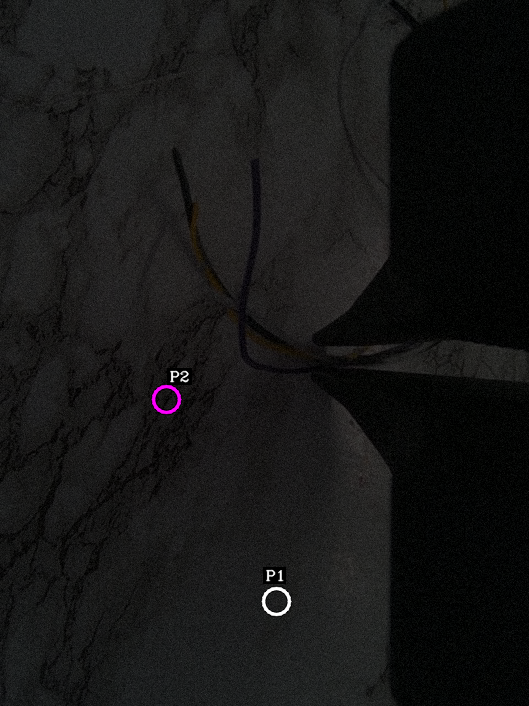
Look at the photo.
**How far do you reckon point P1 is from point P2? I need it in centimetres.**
7.0 centimeters

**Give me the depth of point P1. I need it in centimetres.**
13.1 centimeters

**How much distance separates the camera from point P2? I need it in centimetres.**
13.3 centimeters

